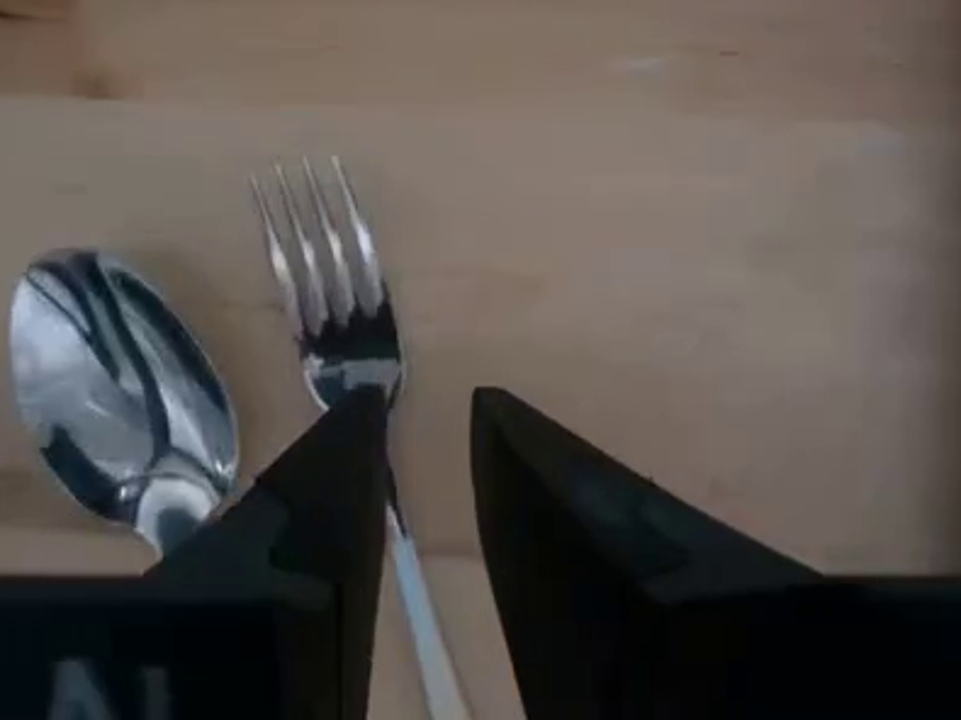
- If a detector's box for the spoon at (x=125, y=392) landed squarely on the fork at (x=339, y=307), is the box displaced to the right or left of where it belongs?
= right
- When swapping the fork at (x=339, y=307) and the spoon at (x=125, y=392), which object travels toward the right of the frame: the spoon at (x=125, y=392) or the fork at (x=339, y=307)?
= the spoon
